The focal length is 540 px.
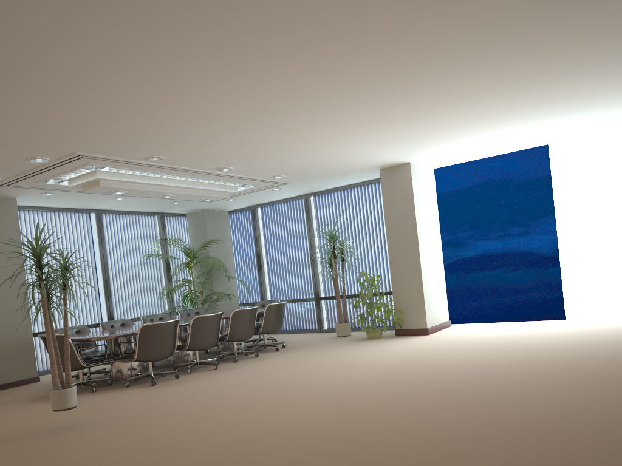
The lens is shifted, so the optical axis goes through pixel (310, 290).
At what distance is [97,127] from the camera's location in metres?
5.62

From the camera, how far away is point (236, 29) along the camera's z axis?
3.81m

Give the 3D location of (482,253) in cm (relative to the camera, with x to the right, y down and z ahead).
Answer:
(1098, -234, 3427)

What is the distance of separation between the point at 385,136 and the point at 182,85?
11.2ft

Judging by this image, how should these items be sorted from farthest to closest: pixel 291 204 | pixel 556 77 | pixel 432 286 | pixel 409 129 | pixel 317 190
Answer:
pixel 291 204 → pixel 317 190 → pixel 432 286 → pixel 409 129 → pixel 556 77

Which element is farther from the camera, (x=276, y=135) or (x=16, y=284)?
(x=16, y=284)

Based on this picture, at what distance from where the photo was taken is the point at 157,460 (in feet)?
13.0

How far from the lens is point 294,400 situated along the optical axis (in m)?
5.45

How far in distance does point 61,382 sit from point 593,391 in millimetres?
4952

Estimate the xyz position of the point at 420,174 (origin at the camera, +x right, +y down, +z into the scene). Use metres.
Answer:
(1.98, -2.09, 9.68)

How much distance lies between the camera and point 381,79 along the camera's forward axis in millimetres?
5132

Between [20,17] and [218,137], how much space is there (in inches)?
127

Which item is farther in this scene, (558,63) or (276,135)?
(276,135)

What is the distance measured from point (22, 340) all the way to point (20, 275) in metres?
1.06

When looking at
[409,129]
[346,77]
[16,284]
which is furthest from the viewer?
[16,284]

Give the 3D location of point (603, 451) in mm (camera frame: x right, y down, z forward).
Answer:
(1761, 972, 3225)

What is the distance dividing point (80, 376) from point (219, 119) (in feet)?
13.5

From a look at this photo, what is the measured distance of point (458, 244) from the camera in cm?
3456

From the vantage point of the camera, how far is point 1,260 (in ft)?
27.9

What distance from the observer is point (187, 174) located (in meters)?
8.38

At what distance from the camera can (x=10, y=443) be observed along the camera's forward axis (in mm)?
4965

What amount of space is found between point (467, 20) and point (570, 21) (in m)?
0.92

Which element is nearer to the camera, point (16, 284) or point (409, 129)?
point (409, 129)
